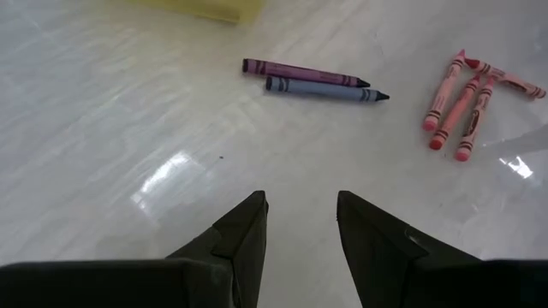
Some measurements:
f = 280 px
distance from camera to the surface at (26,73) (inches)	5.6
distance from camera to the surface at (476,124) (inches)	8.6
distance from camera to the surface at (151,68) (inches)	6.4
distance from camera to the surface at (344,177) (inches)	7.2
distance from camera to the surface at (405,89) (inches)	8.5
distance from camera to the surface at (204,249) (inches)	2.5
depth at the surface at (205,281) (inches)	1.8
